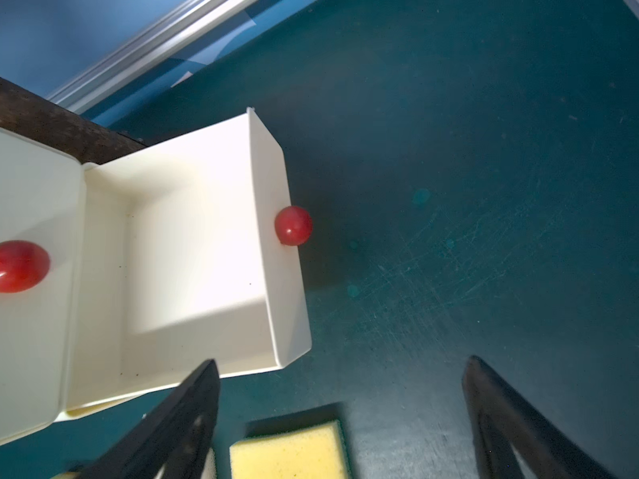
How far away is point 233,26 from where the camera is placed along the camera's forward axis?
412 mm

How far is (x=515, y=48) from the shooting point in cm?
27.2

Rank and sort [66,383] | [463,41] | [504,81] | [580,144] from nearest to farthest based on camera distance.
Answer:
[66,383] → [580,144] → [504,81] → [463,41]

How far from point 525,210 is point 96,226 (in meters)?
0.41

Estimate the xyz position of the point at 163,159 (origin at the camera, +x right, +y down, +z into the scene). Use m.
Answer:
(-0.152, -0.074, 0.270)

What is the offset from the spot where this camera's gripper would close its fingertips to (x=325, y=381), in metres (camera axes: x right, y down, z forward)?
(0.001, 0.090, 0.186)

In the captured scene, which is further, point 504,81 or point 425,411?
point 504,81

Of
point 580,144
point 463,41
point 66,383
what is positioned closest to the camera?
point 66,383

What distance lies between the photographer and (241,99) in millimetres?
412

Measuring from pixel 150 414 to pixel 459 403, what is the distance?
249 millimetres

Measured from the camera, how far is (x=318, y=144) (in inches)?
13.52

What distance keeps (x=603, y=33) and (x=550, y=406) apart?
33.3 cm

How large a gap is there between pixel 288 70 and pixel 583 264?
1.338ft

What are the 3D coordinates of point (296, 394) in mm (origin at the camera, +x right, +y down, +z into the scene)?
(-23, 153, 292)

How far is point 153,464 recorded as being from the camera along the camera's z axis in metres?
0.07

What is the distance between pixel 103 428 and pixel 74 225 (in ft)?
0.97

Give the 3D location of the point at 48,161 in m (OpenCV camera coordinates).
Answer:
(-0.217, -0.059, 0.226)

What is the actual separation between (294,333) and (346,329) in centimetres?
9.6

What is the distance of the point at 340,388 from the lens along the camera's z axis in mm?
276

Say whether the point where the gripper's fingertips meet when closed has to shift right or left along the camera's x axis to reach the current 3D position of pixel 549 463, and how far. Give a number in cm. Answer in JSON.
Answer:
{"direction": "right", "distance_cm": 4.4}

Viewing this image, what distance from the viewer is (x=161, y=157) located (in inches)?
10.51

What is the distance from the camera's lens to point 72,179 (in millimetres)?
239

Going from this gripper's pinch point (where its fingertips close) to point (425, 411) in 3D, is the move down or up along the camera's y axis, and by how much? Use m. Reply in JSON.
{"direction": "down", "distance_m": 0.098}

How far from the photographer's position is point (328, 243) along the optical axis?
0.31 m

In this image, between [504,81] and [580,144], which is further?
[504,81]

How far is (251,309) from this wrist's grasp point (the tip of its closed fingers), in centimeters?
17.2
